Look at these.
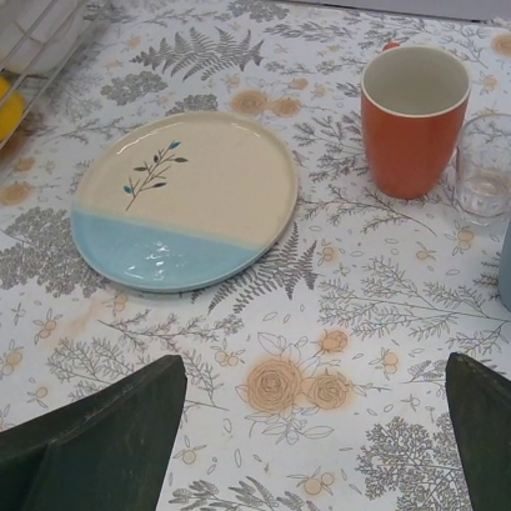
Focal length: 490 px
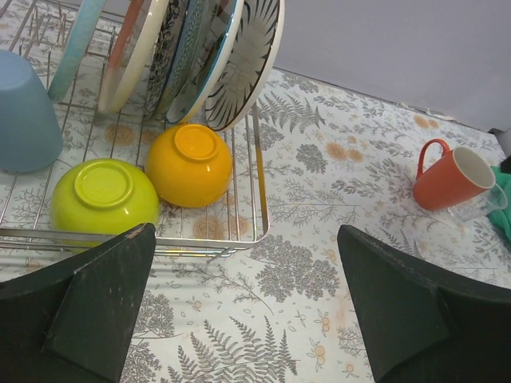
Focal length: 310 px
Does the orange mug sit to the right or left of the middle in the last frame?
Right

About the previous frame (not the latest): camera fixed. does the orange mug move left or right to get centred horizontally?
Left

